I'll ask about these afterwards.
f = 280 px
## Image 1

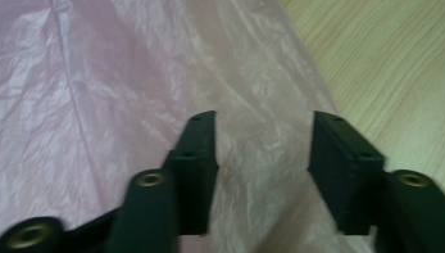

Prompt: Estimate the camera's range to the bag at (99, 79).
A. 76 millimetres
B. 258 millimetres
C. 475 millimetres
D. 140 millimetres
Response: D

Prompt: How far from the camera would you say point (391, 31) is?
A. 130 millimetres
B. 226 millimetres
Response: A

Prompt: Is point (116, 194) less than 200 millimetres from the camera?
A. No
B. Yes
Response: B

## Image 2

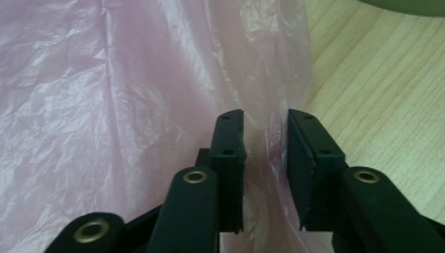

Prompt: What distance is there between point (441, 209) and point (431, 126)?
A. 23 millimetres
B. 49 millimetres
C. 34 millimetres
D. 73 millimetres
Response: C

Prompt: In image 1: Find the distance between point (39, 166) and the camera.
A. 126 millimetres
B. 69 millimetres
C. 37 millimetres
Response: A

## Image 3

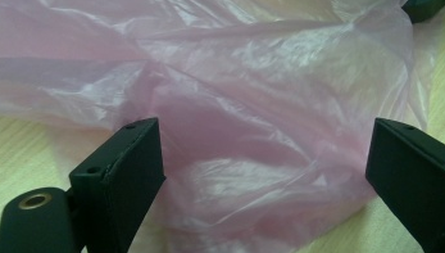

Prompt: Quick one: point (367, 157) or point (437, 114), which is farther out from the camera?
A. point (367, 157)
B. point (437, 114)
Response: B

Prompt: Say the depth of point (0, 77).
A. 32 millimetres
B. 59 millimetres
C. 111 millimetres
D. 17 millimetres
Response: C

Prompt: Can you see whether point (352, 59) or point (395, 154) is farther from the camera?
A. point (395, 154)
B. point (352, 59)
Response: B

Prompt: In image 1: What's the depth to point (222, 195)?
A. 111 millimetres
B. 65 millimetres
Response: A

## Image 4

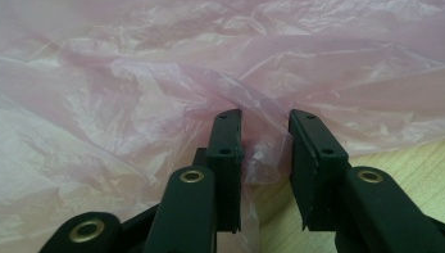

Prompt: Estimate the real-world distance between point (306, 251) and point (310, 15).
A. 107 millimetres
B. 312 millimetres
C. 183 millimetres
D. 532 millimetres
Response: A

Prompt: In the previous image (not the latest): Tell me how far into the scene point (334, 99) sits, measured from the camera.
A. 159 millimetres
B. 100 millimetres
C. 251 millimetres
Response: B

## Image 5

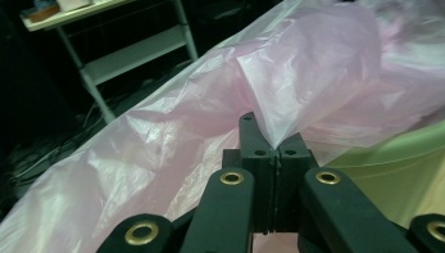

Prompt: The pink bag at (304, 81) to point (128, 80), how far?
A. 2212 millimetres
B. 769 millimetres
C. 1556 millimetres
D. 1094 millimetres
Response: A

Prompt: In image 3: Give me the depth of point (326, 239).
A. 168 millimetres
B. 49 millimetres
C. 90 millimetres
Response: C

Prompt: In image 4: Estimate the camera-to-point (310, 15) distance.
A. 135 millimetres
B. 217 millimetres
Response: A

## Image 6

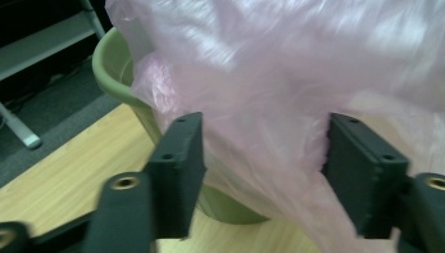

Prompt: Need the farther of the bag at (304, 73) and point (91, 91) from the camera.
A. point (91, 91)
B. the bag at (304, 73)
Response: A

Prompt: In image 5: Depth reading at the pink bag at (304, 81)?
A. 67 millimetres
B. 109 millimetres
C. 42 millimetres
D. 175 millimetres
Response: B

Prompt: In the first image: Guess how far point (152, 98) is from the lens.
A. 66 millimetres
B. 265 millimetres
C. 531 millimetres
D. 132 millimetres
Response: D

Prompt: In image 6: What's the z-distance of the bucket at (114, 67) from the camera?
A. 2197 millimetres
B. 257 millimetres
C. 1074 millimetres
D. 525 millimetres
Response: B

